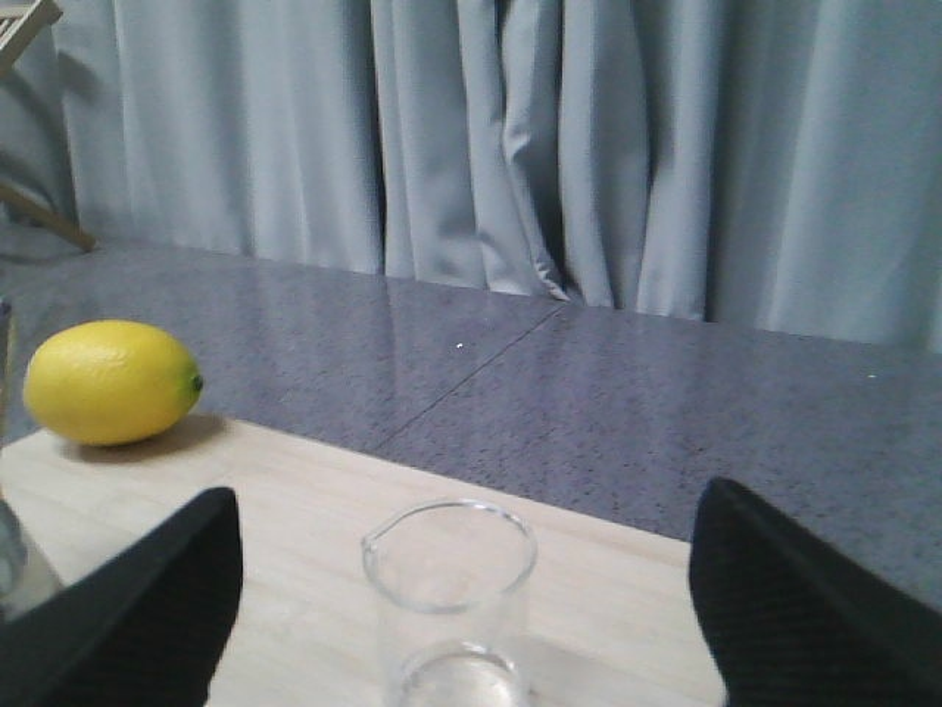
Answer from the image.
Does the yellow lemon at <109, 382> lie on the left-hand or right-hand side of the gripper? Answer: left
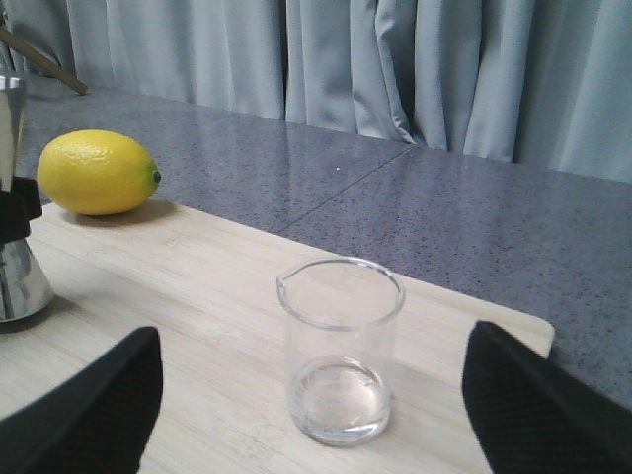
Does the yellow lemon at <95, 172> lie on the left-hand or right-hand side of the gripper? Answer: left
